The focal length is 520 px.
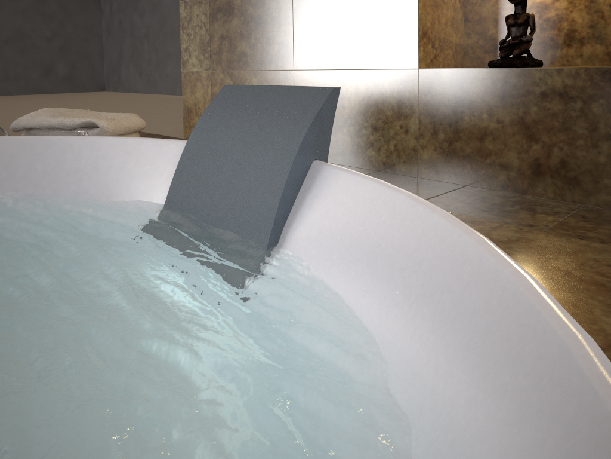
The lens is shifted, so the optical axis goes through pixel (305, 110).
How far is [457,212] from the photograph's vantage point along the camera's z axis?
1289mm

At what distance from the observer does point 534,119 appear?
1412mm

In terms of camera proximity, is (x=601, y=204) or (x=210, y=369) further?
(x=601, y=204)

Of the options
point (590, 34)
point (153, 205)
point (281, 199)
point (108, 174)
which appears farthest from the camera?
point (590, 34)

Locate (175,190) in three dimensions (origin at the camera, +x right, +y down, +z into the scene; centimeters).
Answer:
(-26, 16, 103)

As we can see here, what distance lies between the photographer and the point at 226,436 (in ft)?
1.30

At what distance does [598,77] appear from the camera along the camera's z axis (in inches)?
50.9

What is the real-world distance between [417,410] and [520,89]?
1.19 metres

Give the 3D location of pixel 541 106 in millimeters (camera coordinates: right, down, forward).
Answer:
(640, -11, 1398)

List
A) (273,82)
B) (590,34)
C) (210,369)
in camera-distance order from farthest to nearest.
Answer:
1. (273,82)
2. (590,34)
3. (210,369)

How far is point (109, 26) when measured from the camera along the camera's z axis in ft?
28.2

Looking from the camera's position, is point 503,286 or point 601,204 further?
point 601,204

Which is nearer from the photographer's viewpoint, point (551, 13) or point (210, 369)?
point (210, 369)

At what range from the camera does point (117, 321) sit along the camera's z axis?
1.89ft

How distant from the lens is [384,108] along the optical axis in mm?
1774

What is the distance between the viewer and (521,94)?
143 centimetres

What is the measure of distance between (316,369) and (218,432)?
0.11 m

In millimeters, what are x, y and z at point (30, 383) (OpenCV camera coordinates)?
(-255, 252, 477)

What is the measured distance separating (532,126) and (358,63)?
0.64m

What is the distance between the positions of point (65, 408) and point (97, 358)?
0.27 ft

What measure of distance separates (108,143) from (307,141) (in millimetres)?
581

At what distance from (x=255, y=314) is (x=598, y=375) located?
0.41 meters

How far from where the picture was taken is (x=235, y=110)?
1.04 m
